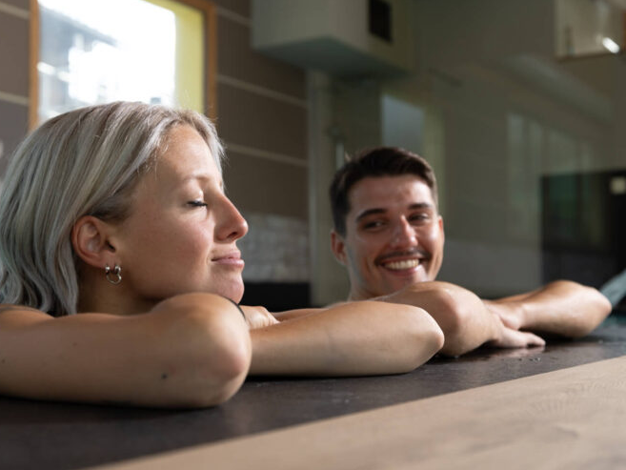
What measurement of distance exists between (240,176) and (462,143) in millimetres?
2621

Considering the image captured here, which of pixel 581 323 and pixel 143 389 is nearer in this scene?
pixel 143 389

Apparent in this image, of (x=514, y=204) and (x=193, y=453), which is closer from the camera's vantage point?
(x=193, y=453)

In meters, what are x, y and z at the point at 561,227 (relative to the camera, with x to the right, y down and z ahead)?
(2.71, -0.08, 8.92)

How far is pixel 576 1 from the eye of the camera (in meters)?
9.18

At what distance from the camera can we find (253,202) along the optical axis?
349 inches

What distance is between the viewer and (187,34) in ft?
27.6

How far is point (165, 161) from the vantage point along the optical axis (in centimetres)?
143

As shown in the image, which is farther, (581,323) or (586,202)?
(586,202)

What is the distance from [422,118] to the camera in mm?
9588

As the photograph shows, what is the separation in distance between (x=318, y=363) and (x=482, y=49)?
8680 mm

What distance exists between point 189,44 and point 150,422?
7.84m

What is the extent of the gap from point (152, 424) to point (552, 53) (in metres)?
8.86

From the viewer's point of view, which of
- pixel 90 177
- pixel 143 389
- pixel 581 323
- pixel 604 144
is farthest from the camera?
pixel 604 144

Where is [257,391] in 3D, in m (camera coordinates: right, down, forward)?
(-0.08, 0.23, 1.22)

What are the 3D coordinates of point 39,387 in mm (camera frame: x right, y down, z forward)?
(-369, 205, 1092)

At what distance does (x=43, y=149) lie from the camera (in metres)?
1.42

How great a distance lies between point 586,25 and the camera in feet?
30.1

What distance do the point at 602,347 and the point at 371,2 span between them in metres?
7.71

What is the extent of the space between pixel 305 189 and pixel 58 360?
340 inches

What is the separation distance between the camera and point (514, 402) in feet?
3.29

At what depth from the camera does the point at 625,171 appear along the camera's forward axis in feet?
28.1

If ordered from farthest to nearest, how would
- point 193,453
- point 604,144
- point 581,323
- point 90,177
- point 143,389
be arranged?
point 604,144
point 581,323
point 90,177
point 143,389
point 193,453
